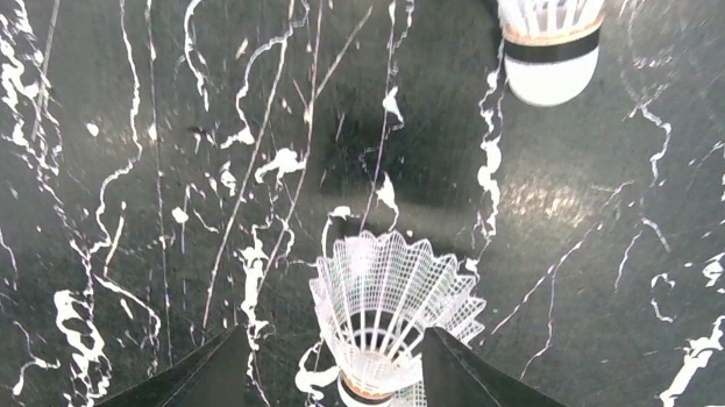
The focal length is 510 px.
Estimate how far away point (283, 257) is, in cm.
21.9
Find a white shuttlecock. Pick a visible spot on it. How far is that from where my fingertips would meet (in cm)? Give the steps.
Where the fingertips would meet: at (333, 338), depth ~ 14.9 cm
White shuttlecock: at (549, 14), depth ~ 13.6 cm
Ahead = object depth - fingertip depth = 13.6 - 14.9 = -1.3 cm
Right of the fingertips ~ 5.9 cm
Down from the fingertips ~ -9.0 cm
Total distance = sqrt(ahead**2 + right**2 + down**2) = sqrt((-1.3)**2 + 5.9**2 + (-9.0)**2) = 10.8 cm
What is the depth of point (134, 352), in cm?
26.4
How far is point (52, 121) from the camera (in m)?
0.207
